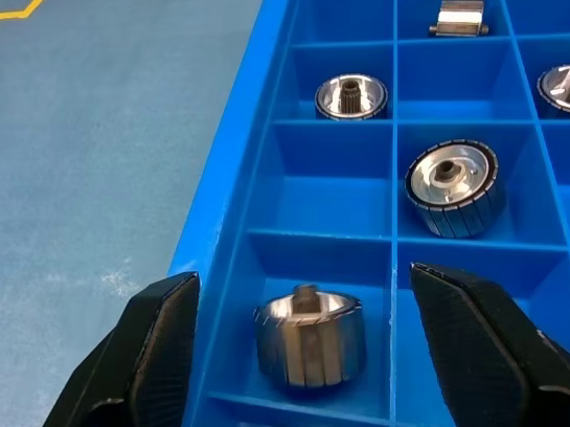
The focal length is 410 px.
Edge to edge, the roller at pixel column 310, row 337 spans 37 millimeters.
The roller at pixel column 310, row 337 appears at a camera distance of 133 millimeters.
